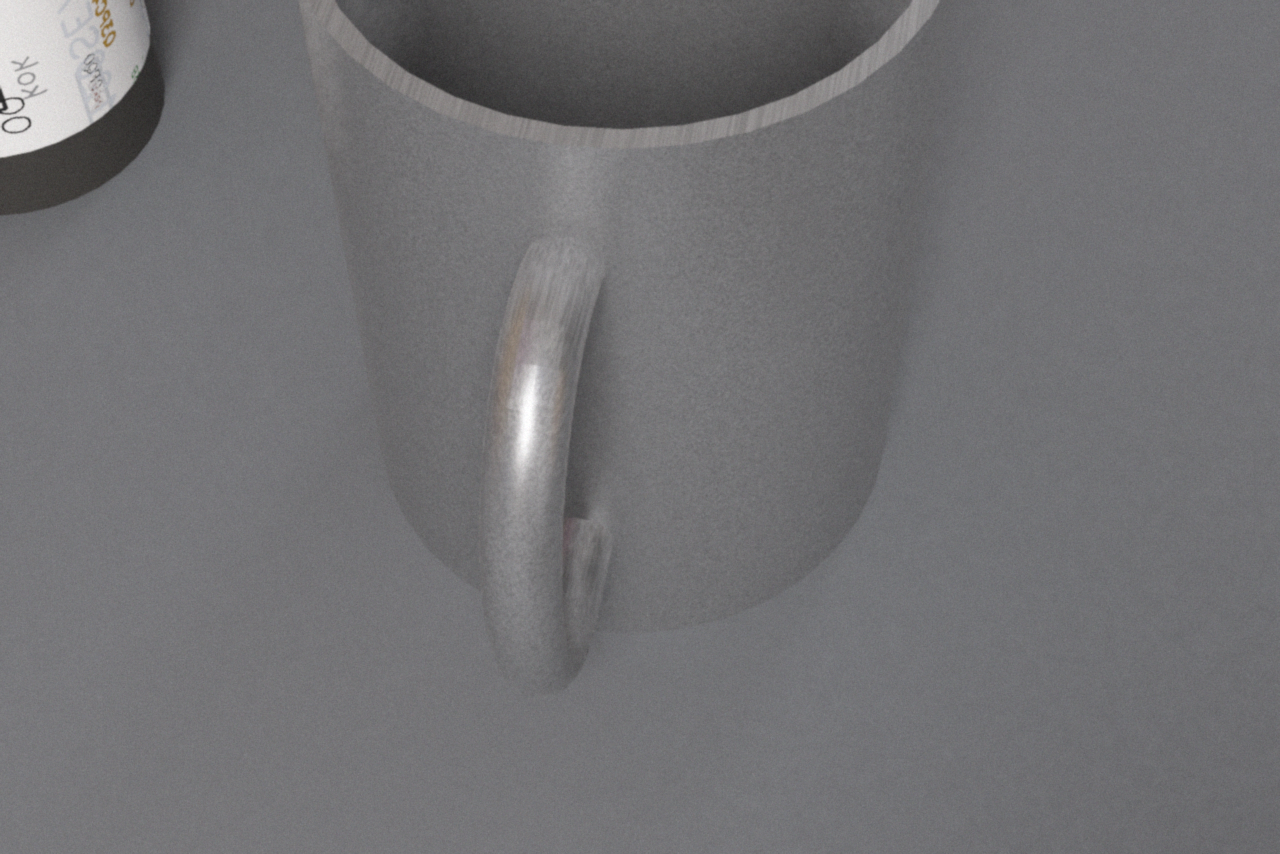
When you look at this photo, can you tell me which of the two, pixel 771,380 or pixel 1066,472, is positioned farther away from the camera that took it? Pixel 1066,472.
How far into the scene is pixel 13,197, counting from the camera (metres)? 0.378 m.
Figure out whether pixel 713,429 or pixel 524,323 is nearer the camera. Pixel 524,323.
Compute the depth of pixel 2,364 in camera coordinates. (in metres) 0.362 m.
